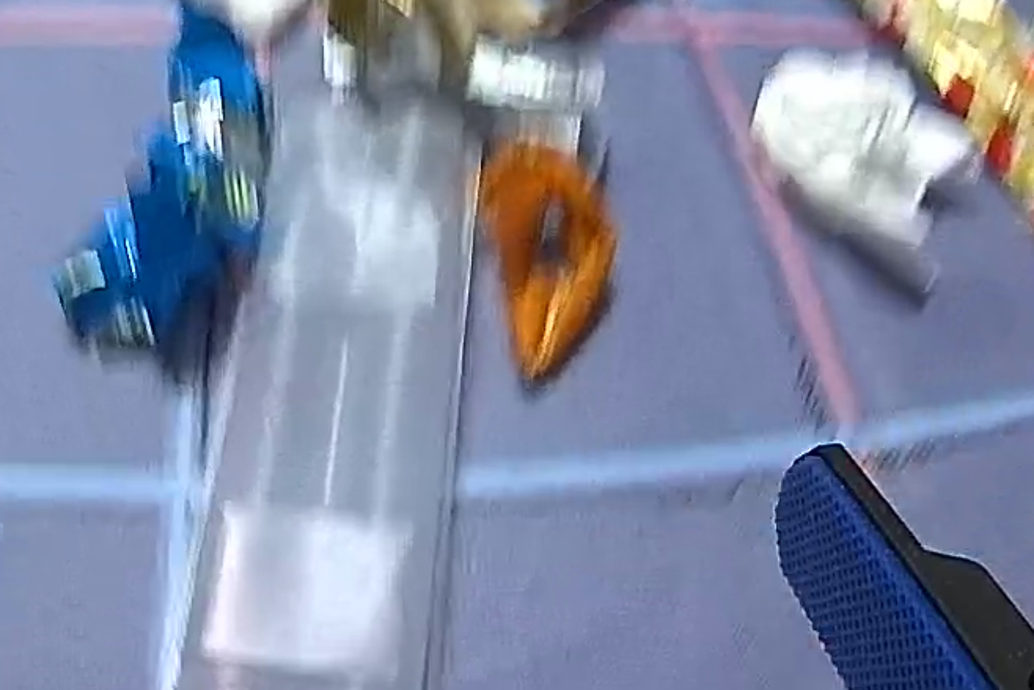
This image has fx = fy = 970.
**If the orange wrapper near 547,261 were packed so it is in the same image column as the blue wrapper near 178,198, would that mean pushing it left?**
Yes.

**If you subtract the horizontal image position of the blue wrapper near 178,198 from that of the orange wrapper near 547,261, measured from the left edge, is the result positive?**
Yes.

